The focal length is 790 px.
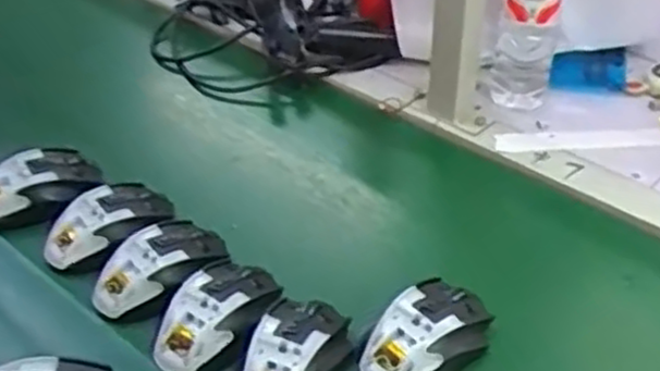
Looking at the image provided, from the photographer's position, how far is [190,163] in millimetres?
910

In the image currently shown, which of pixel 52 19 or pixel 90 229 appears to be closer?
pixel 90 229

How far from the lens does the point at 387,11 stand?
37.94 inches

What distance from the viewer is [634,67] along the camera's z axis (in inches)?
37.47

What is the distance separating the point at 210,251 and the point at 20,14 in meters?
0.81

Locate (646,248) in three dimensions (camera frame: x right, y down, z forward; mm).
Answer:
(284, 57, 708)

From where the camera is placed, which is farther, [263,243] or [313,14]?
[313,14]

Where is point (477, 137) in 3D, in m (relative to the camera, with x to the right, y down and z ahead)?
(0.158, -0.051, 0.849)

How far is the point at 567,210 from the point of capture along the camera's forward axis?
743 millimetres

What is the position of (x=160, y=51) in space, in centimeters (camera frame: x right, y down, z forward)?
(-22.0, -17.4, 103.3)

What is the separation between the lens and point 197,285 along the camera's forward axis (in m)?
0.64

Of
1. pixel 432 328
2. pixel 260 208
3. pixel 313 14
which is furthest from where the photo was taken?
pixel 313 14

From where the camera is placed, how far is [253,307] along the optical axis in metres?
0.62

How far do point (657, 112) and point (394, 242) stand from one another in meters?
0.36

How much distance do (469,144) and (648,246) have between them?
219mm

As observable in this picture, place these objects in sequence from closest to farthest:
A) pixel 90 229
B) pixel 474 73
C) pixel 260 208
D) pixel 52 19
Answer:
pixel 90 229, pixel 260 208, pixel 474 73, pixel 52 19

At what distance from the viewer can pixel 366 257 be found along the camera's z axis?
75.7 centimetres

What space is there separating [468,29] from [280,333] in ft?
1.34

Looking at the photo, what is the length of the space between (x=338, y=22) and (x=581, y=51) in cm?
30.5

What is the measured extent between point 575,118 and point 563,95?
0.131 ft

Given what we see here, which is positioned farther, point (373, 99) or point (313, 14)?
point (313, 14)

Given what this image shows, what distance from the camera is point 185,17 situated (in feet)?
3.53

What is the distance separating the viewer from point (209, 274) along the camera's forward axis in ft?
2.12
